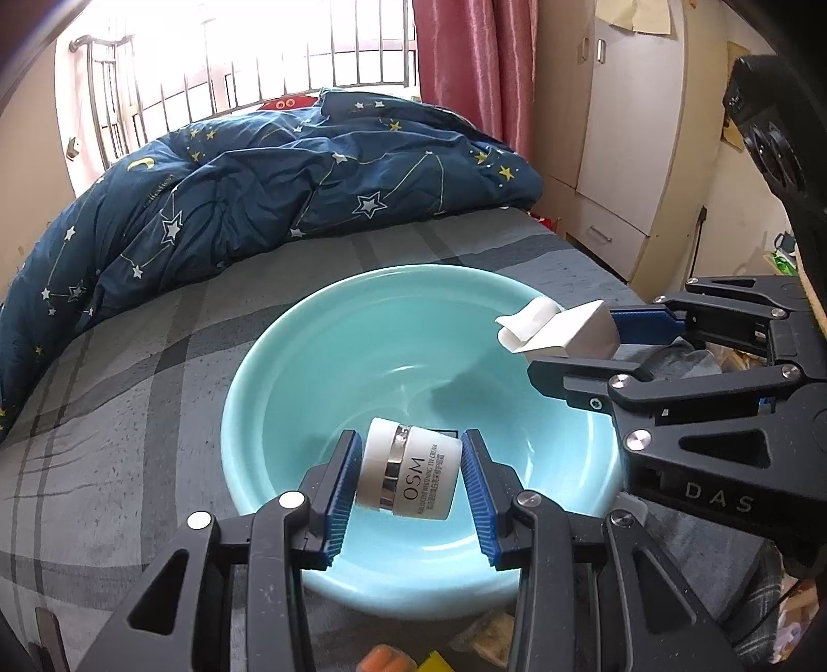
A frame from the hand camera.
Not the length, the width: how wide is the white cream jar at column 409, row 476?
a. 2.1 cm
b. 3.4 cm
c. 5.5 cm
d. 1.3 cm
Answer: b
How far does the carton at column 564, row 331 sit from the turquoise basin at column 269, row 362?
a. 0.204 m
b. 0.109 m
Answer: a
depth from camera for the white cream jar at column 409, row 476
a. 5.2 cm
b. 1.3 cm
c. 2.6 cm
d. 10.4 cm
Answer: d
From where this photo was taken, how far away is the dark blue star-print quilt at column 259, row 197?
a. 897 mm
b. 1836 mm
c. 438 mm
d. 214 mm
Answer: c
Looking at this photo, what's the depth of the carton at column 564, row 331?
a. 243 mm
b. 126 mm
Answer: b
